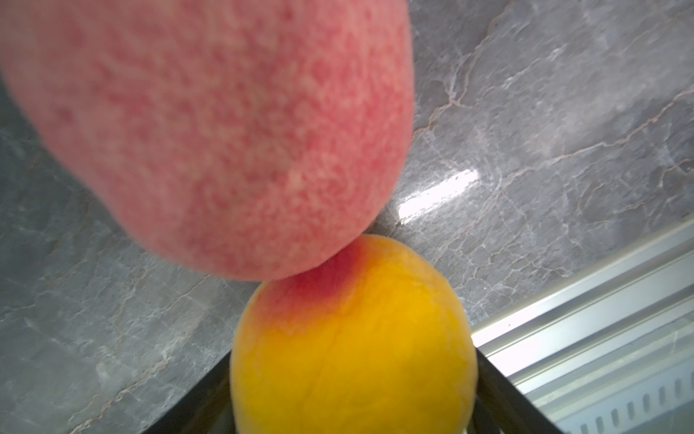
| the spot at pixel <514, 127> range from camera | 10.7 cm |
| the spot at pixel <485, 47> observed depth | 9.7 cm |
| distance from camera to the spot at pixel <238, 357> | 6.7 cm |
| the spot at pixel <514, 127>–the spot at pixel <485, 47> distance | 3.4 cm |
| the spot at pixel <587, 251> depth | 13.0 cm |
